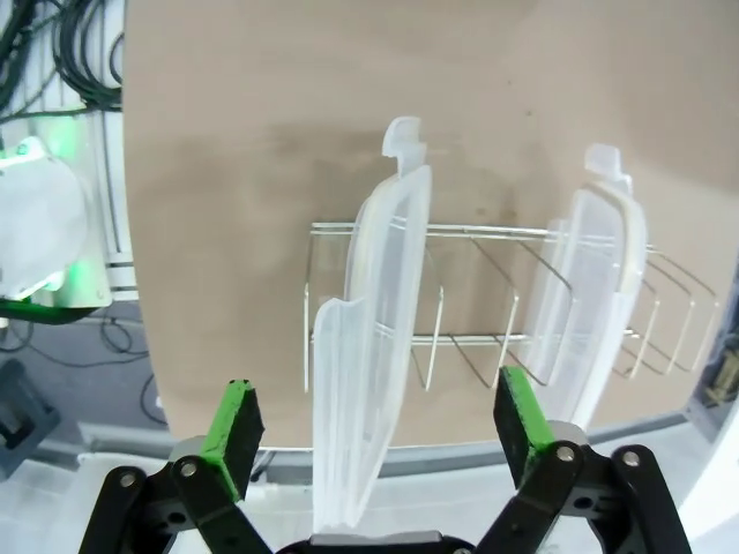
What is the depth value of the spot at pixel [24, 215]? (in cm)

That's 29.7 centimeters.

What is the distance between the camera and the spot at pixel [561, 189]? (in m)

I'd estimate 0.297 meters.

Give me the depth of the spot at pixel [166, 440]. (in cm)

Around 142.2 centimeters.

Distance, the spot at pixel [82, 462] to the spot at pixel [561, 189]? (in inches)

Approximately 73.5 inches.

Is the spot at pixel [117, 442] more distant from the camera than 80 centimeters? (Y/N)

Y

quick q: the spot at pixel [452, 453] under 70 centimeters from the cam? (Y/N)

N

